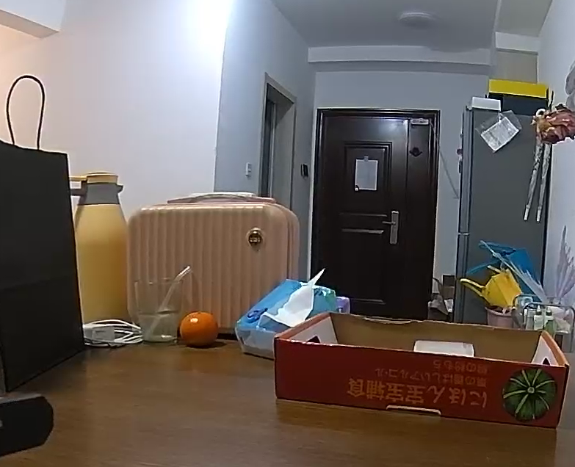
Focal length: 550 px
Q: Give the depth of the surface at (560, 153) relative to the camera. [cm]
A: About 283.8 cm from the camera.
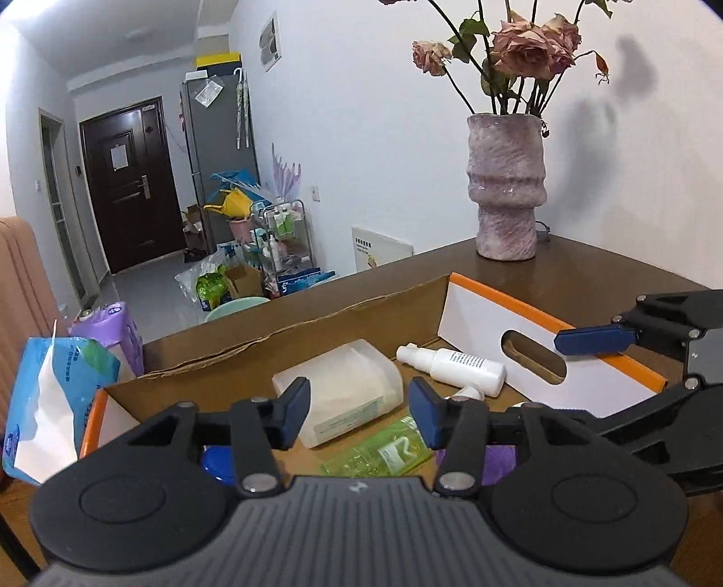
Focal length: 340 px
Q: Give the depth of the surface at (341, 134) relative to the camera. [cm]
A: About 133.0 cm from the camera.
